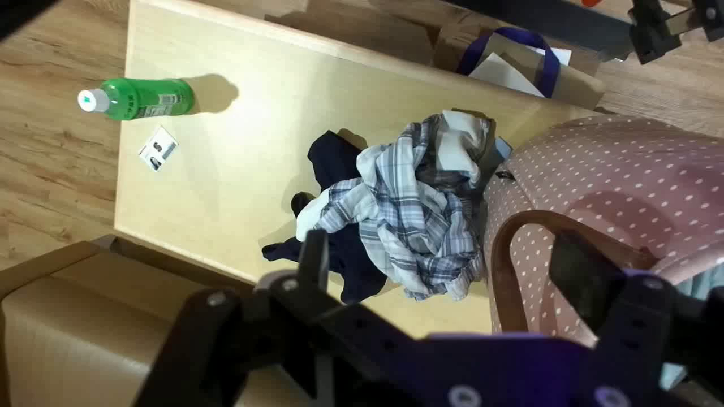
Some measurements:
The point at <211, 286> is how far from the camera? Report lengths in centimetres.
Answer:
138 centimetres.
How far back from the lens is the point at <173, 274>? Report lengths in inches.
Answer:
56 inches.
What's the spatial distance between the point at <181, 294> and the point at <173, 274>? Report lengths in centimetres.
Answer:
20 centimetres.
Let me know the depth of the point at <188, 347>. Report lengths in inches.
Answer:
4 inches.
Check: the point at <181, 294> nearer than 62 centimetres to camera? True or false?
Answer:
False.
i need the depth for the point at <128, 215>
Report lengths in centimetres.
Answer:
89 centimetres.
